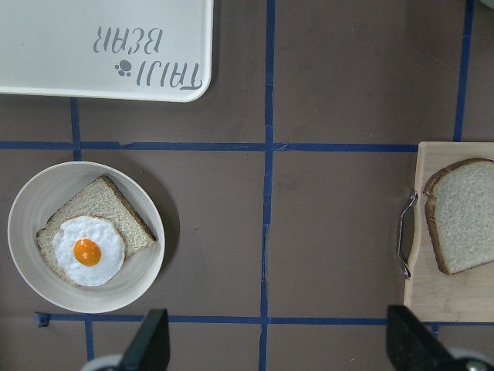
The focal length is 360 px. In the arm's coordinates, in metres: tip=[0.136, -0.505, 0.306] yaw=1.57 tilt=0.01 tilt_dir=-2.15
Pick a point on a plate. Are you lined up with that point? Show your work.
Plate: at (32, 201)
Going straight down, the gripper lands at: (260, 204)
Gap right in the picture ≈ -0.287 m
Gap up in the picture ≈ 0.014 m
Picture right, in the arm's axes = (cos(yaw), sin(yaw)) = (cos(1.57), sin(1.57)) = (0.001, 1.000)
Picture up, in the arm's axes = (-sin(yaw), cos(yaw)) = (-1.000, 0.001)
Move = gap right × picture right + gap up × picture up = -0.287 × (0.001, 1.000) + 0.014 × (-1.000, 0.001) = (-0.014, -0.287) m
Target = tip + move = (0.136, -0.505) + (-0.014, -0.287) = (0.122, -0.792) m
Length of the move = √((-0.014)² + (-0.287)²) = 0.287 m
Lined up (within 0.02 m)? 0.287 ≥ 0.02, so no
